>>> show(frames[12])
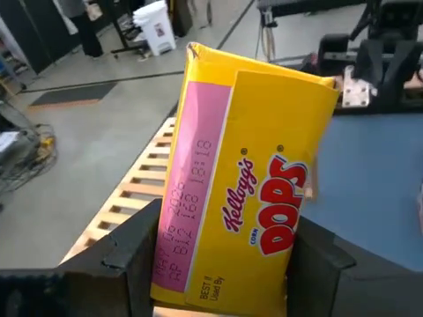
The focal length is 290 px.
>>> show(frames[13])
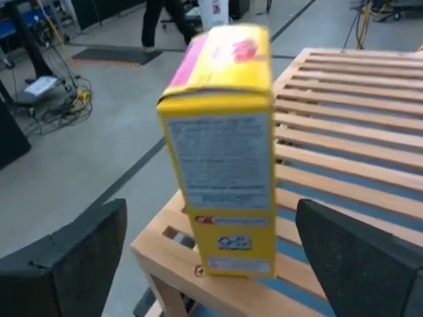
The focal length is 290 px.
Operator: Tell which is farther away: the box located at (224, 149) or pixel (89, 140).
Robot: pixel (89, 140)
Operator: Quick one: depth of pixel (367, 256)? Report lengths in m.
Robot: about 0.07 m
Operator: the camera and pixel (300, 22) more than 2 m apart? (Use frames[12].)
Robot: yep
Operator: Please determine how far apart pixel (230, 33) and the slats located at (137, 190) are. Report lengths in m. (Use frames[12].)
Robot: about 3.79 m
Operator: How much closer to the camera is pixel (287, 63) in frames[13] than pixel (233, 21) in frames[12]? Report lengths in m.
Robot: 1.31 m
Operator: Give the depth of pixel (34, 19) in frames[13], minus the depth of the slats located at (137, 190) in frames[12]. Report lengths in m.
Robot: 2.63 m
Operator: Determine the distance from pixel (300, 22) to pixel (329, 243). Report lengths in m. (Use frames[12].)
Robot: about 3.79 m
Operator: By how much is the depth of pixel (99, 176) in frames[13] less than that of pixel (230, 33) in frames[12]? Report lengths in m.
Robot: 1.87 m
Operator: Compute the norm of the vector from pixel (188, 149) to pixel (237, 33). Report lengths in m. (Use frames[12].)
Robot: about 4.04 m
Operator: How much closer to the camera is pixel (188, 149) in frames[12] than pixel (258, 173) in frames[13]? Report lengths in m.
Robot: 0.04 m
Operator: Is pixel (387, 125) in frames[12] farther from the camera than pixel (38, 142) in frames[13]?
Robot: nope
